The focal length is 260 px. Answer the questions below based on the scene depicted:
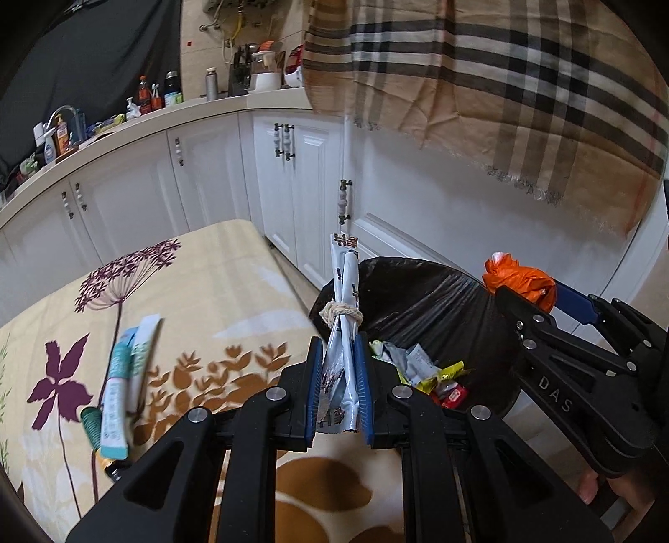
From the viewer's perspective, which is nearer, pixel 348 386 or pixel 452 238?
pixel 348 386

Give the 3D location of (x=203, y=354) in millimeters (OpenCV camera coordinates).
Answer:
(-100, 55, 167)

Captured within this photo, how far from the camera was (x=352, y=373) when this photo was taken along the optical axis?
100 millimetres

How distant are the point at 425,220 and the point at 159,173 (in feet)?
3.069

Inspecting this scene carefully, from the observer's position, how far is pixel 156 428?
118 mm

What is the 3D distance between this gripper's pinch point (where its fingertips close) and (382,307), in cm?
27.9

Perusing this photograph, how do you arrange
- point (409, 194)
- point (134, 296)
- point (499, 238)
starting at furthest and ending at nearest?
1. point (409, 194)
2. point (499, 238)
3. point (134, 296)

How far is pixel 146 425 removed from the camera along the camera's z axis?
0.386 ft

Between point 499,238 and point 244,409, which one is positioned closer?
point 244,409

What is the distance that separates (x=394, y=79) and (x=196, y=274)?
15.14 inches

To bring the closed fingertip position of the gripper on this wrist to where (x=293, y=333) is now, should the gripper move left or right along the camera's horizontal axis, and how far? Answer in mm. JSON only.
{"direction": "left", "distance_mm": 33}

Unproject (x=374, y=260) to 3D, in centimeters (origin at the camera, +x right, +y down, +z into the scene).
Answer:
(5.2, -2.8, 37.0)

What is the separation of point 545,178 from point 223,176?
1.063m

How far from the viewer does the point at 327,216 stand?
71.2cm

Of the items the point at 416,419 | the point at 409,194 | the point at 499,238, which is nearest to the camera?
the point at 416,419

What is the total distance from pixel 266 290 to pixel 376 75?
1.245 feet

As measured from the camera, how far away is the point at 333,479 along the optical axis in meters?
0.110

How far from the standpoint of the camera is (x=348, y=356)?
0.345 feet

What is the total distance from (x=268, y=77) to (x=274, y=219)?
693 mm

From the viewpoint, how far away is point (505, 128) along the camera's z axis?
0.218 meters

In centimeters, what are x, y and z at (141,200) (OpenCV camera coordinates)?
(-76.1, -30.8, 73.8)

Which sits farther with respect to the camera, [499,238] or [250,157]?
[250,157]

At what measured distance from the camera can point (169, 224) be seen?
880 mm

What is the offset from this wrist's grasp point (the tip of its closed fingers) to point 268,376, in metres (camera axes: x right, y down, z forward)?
(-0.046, 0.029, 0.027)

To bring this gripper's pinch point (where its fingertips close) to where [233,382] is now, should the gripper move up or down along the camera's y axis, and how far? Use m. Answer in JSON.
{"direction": "down", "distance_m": 0.034}

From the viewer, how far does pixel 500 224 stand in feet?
1.090

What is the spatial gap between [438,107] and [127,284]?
1.460 feet
